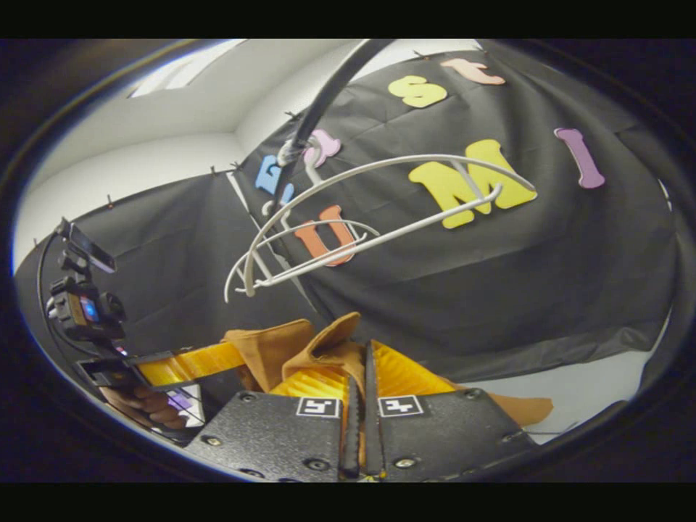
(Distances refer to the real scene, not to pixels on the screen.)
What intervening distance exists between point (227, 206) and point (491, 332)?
1390 millimetres

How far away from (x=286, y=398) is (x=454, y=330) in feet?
3.325

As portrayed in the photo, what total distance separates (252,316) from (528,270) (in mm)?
1249

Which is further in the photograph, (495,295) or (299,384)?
(495,295)

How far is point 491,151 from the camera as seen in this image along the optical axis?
0.473 metres

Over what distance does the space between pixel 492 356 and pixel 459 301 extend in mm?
489

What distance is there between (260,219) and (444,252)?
2.532ft

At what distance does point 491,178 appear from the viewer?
525 mm

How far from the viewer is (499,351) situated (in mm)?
833

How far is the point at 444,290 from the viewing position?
827mm

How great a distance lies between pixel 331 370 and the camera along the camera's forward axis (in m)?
0.103

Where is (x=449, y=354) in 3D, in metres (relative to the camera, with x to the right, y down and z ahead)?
(0.533, 0.547, 0.965)

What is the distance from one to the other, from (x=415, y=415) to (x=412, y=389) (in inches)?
1.01

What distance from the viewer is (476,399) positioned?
58mm

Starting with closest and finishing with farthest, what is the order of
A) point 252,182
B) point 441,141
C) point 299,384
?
point 299,384 < point 441,141 < point 252,182

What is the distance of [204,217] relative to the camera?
88.2 centimetres

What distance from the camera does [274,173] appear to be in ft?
2.685

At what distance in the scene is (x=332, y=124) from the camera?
2.232ft

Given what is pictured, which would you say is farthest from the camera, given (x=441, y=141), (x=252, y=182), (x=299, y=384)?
(x=252, y=182)

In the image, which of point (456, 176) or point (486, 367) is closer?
point (456, 176)

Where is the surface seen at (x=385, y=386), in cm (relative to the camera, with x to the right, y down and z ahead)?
(1.7, 6.7, 8.6)

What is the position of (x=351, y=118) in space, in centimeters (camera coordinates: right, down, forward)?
(0.7, -61.9, 64.6)

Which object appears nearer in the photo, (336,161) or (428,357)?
(336,161)
